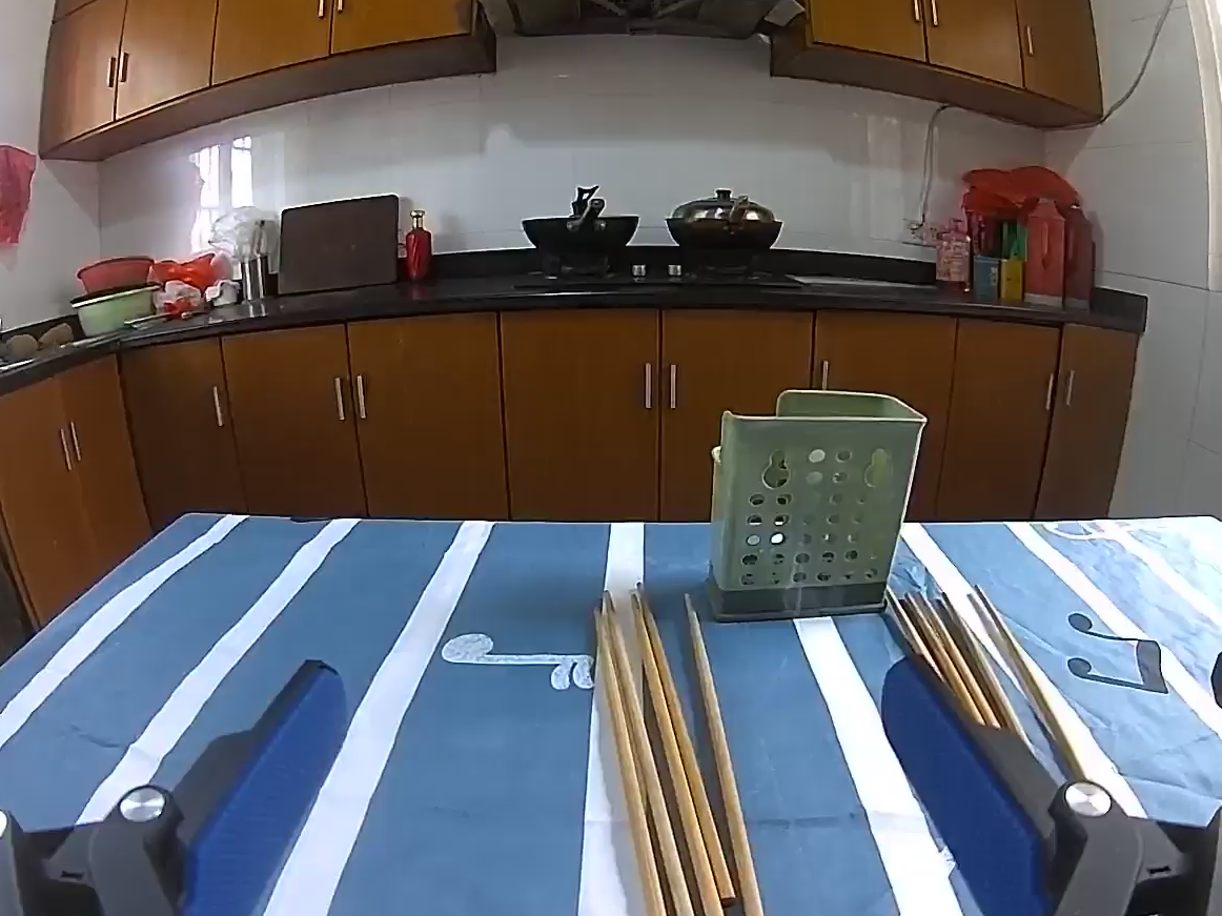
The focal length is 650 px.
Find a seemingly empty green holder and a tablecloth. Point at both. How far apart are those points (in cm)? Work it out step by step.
Seemingly empty green holder: pixel (805, 506), depth: about 39.8 cm
Tablecloth: pixel (410, 853), depth: about 24.2 cm
Offset in the image plane: about 25.8 cm
Depth offset = 39.8 - 24.2 = 15.6 cm
Distance = sqrt(offset in the image plane^2 + depth offset^2) = sqrt(25.8^2 + 15.6^2) = 30.1 cm
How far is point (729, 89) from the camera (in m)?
1.776
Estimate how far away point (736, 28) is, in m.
1.637
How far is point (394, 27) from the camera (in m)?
1.341
